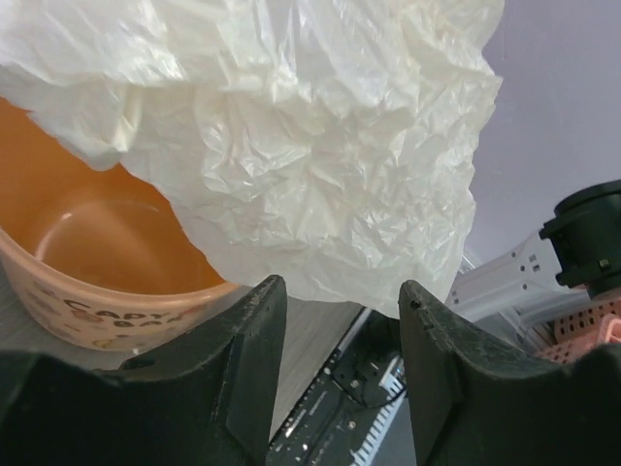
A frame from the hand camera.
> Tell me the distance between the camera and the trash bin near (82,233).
roughly 53 centimeters
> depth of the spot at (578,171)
roughly 62 centimeters
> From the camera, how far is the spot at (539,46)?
roughly 56 centimeters
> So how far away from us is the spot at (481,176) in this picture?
roughly 73 centimeters
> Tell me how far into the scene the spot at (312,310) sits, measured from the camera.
roughly 63 centimeters
